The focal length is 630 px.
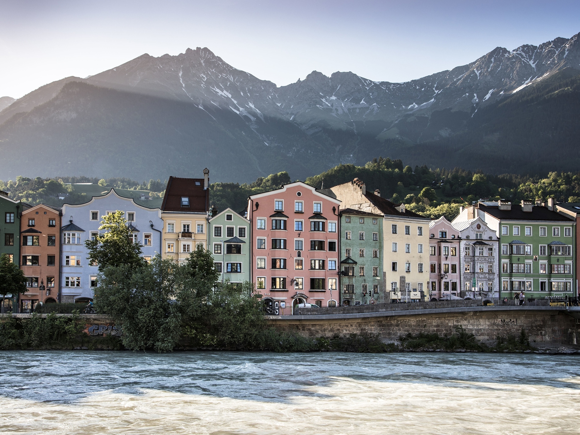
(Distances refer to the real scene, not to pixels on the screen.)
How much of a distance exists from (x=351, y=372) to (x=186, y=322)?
17.5 m

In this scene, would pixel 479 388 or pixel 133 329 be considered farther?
pixel 133 329

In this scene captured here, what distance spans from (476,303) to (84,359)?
39811 mm

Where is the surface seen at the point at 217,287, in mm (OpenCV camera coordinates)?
(-6991, 6799, 61003)

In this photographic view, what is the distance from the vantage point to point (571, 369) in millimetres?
52363

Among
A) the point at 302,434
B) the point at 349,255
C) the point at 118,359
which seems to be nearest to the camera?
the point at 302,434

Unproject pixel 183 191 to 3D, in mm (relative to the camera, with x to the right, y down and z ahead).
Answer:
(-13314, -3204, 79007)

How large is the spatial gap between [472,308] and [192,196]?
35.7 m

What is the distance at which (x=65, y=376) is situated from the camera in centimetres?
4223

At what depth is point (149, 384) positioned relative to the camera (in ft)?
131

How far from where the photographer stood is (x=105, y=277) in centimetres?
5888

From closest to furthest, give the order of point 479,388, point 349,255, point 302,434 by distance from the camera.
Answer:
point 302,434 < point 479,388 < point 349,255

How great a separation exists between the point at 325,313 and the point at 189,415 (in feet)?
102

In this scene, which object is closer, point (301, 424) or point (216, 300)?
point (301, 424)

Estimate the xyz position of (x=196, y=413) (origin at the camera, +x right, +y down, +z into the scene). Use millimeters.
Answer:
(-4878, 10231, 32971)

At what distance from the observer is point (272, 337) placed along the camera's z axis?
5903 cm

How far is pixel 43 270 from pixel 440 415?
52910 mm

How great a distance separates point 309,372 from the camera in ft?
153

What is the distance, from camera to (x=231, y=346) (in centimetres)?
5838

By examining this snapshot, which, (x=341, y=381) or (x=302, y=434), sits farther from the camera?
(x=341, y=381)

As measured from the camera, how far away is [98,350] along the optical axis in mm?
56477

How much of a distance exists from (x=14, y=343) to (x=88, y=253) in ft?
57.6

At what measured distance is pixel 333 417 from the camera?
3287cm
